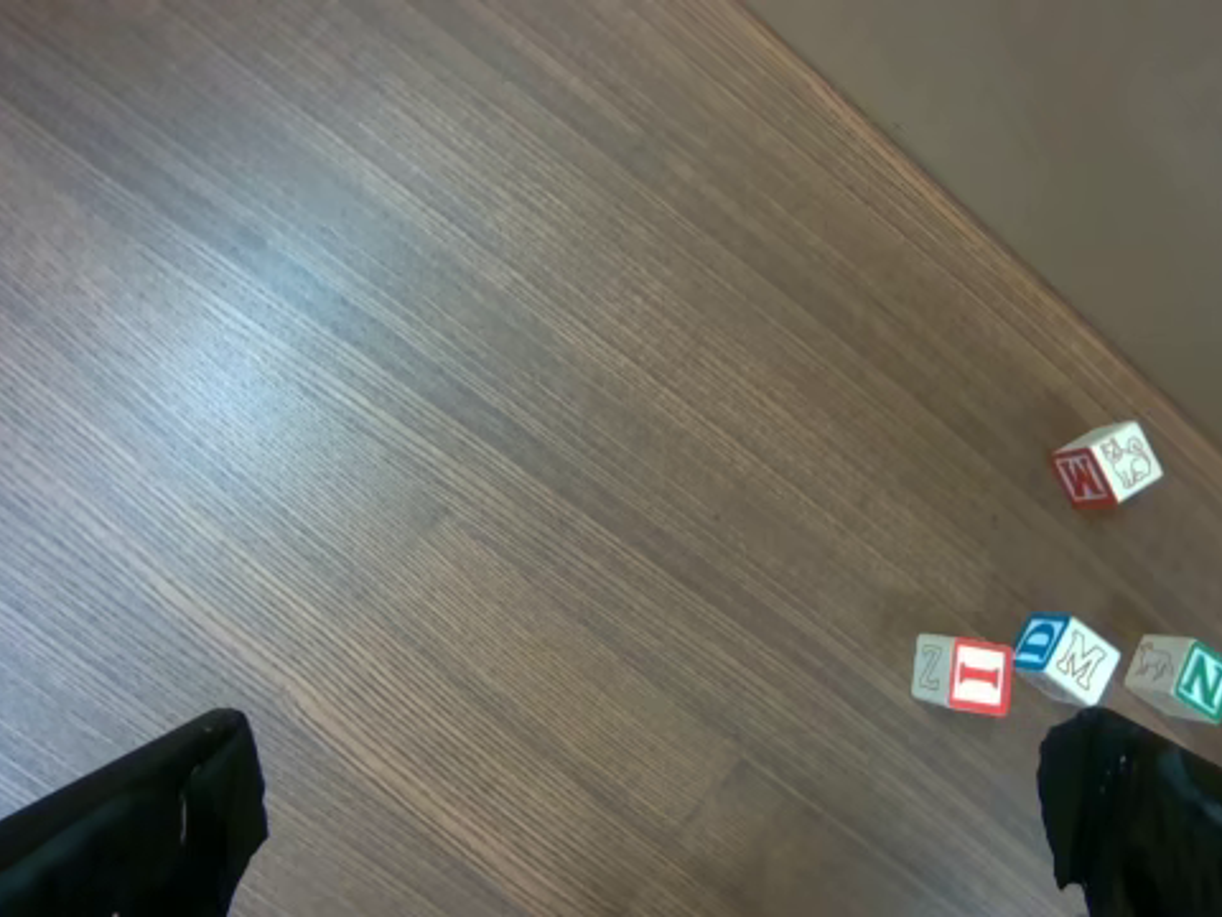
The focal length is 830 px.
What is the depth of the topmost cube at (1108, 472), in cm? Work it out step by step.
Physical size ≈ 3.4 cm
Endpoints: (1089, 433), (1122, 499)
Apparent size = √((1122 − 1089)² + (499 − 433)²) = 74 px
Depth = focal length × physical size ÷ apparent size = 830 × 3.4 ÷ 74 = 38.1 cm
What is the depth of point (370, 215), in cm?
35.8
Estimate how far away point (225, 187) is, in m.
0.347
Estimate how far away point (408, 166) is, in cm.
36.5
